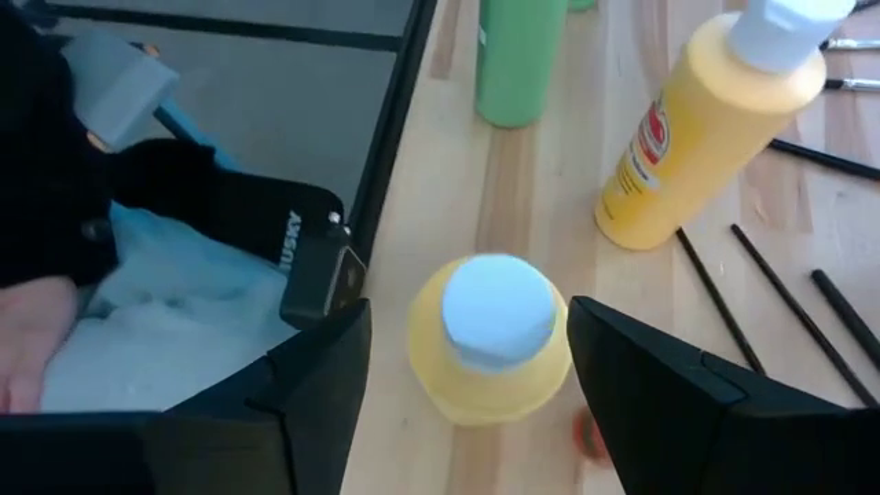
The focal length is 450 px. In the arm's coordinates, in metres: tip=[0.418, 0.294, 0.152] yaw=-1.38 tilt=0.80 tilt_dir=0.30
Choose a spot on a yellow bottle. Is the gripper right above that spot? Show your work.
Yellow bottle: at (491, 337)
Spot straight below the gripper: (481, 320)
Offset right in the image ~ 0.002 m
Offset up in the image ~ -0.004 m
Image right, in the arm's axes = (cos(yaw), sin(yaw)) = (cos(-1.38), sin(-1.38)) = (0.190, -0.982)
Image up, in the arm's axes = (-sin(yaw), cos(yaw)) = (0.982, 0.190)
Move = offset right * image right + offset up * image up = 0.002 * (0.190, -0.982) + (-0.004) * (0.982, 0.190) = (-0.004, -0.003) m
Goal = tip + move = (0.418, 0.294) + (-0.004, -0.003) = (0.414, 0.291) m
Distance to move = sqrt((-0.004)**2 + (-0.003)**2) = 0.005 m
Lined up (within 0.02 m)? 0.005 < 0.02, so yes
